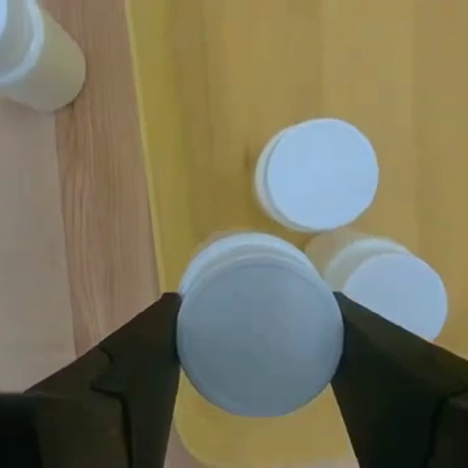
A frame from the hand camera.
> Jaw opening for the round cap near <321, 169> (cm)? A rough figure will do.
4 cm
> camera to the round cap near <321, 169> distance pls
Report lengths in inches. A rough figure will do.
5 in.
